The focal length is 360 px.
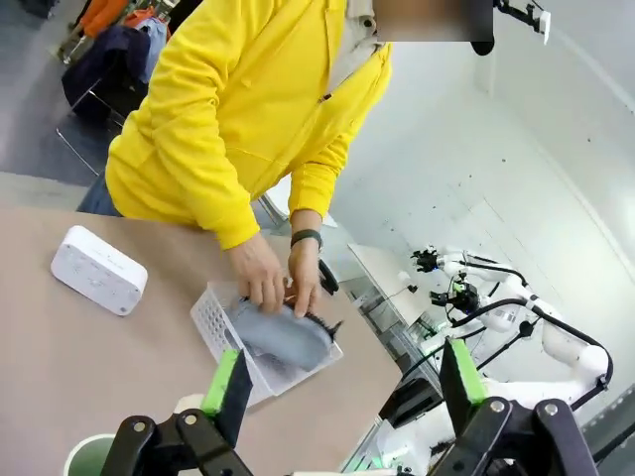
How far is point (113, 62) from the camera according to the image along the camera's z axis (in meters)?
1.855

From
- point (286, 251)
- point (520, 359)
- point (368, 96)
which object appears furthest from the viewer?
point (520, 359)

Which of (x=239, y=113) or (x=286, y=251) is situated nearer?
(x=239, y=113)

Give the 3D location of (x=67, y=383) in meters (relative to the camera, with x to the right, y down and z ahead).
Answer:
(-0.296, 0.165, 0.329)

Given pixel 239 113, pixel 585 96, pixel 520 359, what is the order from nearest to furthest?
pixel 239 113
pixel 585 96
pixel 520 359

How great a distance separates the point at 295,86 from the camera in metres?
0.656

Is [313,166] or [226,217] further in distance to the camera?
[313,166]

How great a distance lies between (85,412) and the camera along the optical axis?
1.061 feet

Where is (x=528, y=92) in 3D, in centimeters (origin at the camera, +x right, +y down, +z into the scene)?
(198.2, -142.5, 277.4)

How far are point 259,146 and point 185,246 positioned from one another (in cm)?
25.9

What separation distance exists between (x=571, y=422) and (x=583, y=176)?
3571 mm

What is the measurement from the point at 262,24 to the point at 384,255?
2.158 metres

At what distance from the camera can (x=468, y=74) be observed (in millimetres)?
3232

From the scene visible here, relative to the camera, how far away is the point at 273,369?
65.7cm

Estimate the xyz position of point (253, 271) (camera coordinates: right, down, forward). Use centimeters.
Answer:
(-10.4, 4.4, 56.9)

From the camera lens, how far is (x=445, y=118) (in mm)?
3404

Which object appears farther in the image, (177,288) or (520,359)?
(520,359)

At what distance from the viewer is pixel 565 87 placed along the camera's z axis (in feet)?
7.690

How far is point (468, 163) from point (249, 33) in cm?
323.2

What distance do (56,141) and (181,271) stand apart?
198.4 cm

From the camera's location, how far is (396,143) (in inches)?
142.31

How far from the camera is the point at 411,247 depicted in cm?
353.6

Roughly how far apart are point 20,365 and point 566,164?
376.4 centimetres
